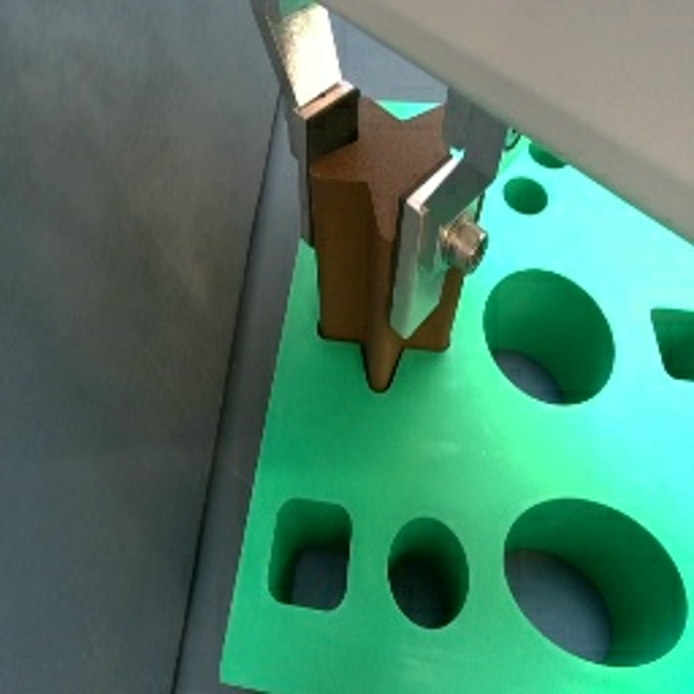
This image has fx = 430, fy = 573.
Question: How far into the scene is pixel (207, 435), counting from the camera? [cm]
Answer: ~21.2 cm.

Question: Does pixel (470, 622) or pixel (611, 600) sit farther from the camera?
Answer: Pixel (611, 600).

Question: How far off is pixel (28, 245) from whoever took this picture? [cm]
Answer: ~17.2 cm.

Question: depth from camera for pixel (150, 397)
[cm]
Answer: ~19.4 cm.

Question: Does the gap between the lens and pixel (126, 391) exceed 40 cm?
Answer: No.

